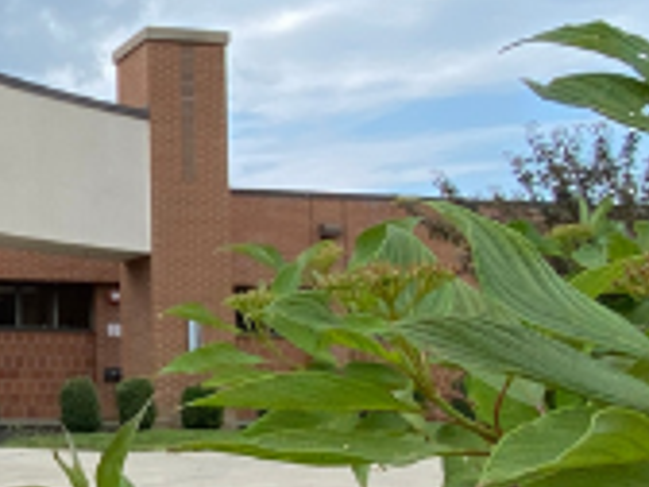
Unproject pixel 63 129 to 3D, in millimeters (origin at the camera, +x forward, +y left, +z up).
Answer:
(18933, 4641, 2059)

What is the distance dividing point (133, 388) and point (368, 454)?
56.9 ft

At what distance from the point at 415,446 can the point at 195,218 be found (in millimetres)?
19984

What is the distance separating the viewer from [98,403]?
826 inches

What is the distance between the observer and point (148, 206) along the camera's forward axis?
20.3 metres

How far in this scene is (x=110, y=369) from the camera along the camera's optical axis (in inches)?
864

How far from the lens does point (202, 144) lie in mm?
20783

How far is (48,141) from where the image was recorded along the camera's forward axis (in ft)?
61.2

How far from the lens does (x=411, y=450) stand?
0.72 meters

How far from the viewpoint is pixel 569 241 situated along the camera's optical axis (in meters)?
1.45

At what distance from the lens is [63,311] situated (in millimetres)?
22744

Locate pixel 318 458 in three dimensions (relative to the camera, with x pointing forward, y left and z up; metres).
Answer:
(0.73, 0.01, -0.14)

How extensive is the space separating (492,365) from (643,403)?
57mm

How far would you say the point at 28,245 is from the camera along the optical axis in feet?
61.0

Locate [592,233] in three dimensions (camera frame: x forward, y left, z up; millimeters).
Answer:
(1383, -294, 6)
